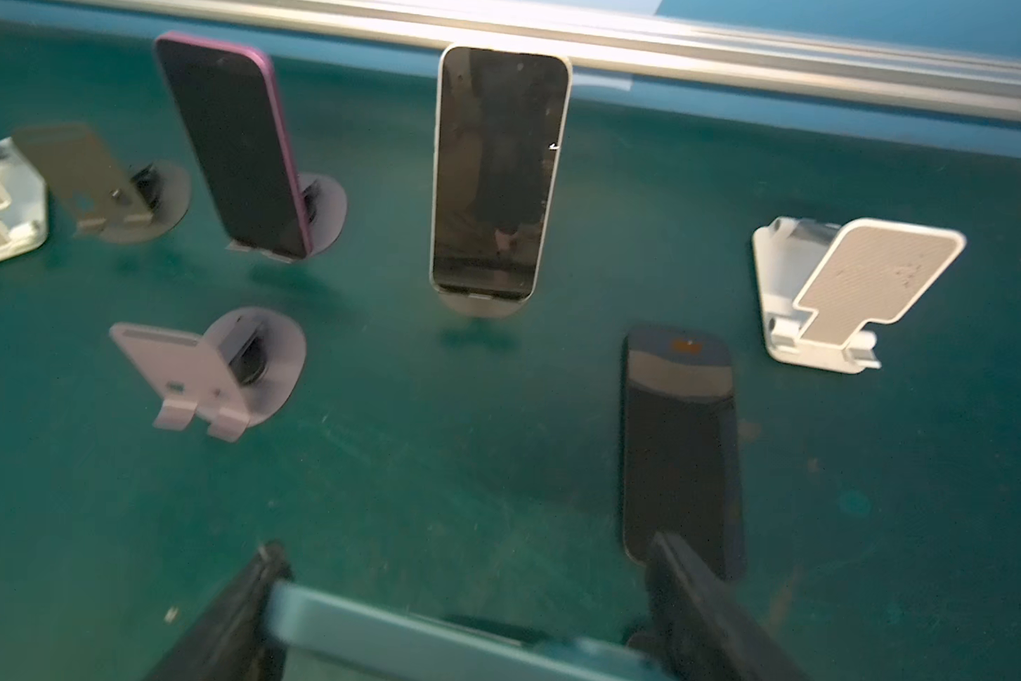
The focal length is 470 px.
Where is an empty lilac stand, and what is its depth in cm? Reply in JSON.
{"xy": [211, 374], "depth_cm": 26.7}
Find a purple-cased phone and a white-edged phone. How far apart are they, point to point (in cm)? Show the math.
Purple-cased phone: pixel (232, 147), depth: about 30.2 cm
White-edged phone: pixel (499, 168), depth: about 27.9 cm
Offset in the image plane: about 17.0 cm
Depth offset = 30.2 - 27.9 = 2.3 cm
Straight-line distance = sqrt(offset in the image plane^2 + depth offset^2) = sqrt(17.0^2 + 2.3^2) = 17.2 cm
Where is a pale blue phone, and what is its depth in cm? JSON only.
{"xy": [474, 658], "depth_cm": 6.6}
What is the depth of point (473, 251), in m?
0.310
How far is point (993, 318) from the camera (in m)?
0.354
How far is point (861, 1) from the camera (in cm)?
36.6
